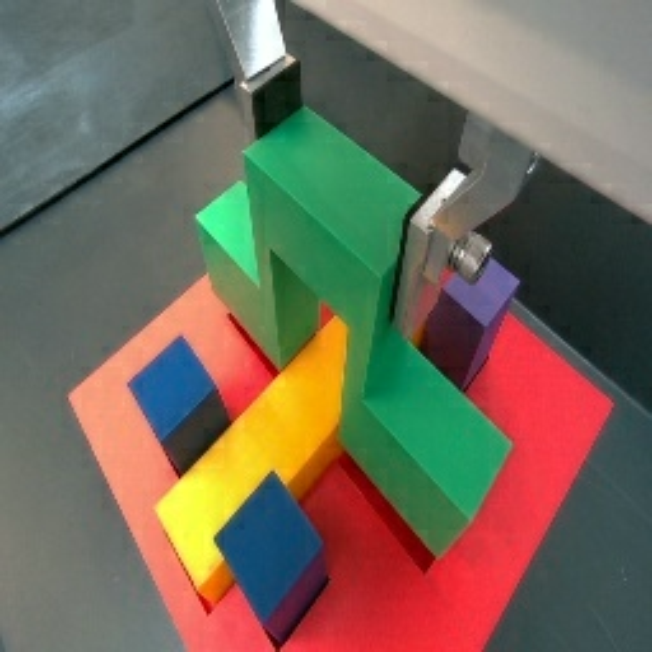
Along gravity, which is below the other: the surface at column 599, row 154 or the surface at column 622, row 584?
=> The surface at column 622, row 584 is lower.
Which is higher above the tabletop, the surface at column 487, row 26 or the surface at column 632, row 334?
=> It's the surface at column 487, row 26.
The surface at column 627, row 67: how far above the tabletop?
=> Its height is 236 millimeters.
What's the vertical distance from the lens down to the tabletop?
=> The camera is at 266 millimeters.
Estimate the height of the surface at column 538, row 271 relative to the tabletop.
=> Its height is 28 millimeters.
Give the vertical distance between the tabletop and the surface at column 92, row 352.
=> It's 0 millimeters up.
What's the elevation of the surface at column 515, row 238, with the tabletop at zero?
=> It's 37 millimeters up.
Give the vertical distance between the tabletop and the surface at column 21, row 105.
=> Its height is 51 millimeters.
